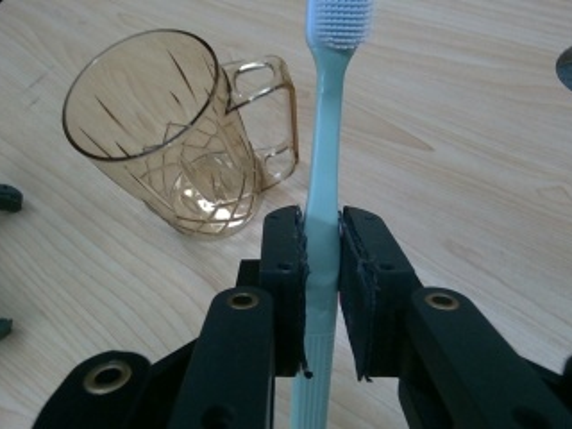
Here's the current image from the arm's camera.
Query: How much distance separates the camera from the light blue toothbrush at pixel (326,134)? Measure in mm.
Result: Around 101 millimeters
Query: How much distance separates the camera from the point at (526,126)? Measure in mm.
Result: Around 240 millimeters
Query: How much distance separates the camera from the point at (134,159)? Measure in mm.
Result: Around 159 millimeters
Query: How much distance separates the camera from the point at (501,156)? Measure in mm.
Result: Around 235 millimeters
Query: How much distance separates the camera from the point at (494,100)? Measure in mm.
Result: Around 252 millimeters
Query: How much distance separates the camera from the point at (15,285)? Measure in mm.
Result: Around 270 millimeters
